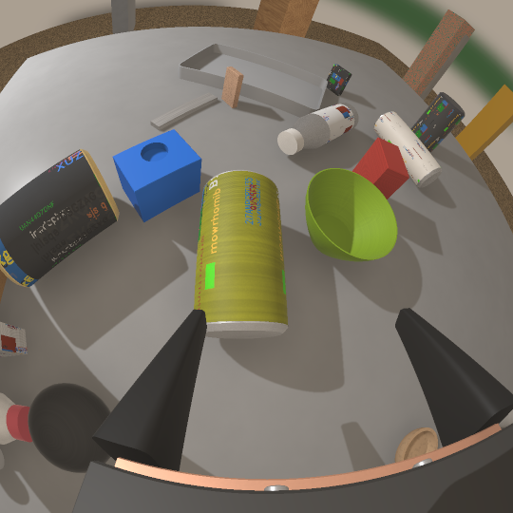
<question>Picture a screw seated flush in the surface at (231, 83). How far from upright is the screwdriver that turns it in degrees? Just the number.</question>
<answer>90</answer>
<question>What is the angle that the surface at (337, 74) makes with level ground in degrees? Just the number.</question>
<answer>89</answer>
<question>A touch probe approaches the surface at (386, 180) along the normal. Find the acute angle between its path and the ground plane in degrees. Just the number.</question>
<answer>0</answer>
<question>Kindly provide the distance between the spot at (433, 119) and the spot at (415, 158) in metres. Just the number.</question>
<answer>0.144</answer>
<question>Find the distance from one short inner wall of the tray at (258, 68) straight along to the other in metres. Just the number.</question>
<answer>0.231</answer>
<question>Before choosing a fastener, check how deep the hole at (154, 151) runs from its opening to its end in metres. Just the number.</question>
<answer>0.008</answer>
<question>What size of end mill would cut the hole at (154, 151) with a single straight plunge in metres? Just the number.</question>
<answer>0.025</answer>
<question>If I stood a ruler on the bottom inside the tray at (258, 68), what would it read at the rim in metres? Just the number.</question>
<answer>0.021</answer>
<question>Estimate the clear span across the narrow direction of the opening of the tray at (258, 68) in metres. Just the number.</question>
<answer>0.137</answer>
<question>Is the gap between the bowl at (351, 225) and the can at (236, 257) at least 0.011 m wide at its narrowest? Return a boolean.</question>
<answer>true</answer>
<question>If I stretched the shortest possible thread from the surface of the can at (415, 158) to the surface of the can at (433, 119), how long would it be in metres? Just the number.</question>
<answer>0.072</answer>
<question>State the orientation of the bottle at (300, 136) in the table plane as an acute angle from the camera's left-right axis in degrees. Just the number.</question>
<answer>45</answer>
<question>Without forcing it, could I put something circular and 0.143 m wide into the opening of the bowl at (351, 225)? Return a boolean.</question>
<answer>false</answer>
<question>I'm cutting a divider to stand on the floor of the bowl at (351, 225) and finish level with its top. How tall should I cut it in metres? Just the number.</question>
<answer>0.050</answer>
